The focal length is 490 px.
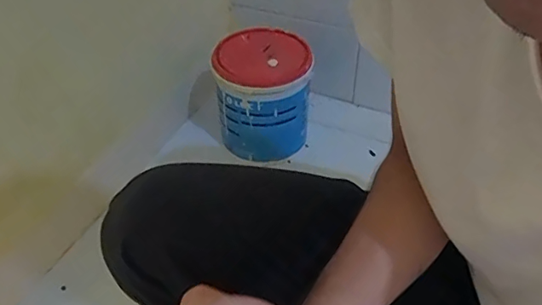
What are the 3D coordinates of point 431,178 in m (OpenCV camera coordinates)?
(0.113, 0.018, 0.348)

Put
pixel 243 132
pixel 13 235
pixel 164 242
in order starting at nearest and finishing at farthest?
pixel 164 242, pixel 13 235, pixel 243 132

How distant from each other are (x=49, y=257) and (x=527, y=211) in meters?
0.683

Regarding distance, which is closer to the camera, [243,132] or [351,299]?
[351,299]

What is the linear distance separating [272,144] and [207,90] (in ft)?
0.741

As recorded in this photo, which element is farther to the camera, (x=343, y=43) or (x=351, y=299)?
(x=343, y=43)

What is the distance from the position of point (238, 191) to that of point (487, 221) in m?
0.216

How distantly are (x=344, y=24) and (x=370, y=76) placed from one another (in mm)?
142

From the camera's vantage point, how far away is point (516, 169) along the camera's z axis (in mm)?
283

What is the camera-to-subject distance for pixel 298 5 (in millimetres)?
1056

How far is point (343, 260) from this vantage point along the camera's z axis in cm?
36.1

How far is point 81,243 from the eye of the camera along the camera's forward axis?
2.591 ft

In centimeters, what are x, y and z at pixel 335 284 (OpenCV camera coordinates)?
(4.4, 9.1, 34.0)

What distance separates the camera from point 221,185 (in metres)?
0.444

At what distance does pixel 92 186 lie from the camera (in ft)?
2.603

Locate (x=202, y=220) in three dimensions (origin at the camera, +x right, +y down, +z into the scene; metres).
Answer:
(-0.059, 0.059, 0.427)

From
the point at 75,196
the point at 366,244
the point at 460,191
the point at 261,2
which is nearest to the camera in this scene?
the point at 460,191

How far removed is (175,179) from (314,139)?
57.7 cm

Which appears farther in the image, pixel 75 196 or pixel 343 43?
pixel 343 43

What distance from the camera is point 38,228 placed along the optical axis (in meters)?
0.719

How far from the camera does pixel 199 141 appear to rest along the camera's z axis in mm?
1026

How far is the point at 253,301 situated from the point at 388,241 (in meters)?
0.137

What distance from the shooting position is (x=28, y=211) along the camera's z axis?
0.693 meters
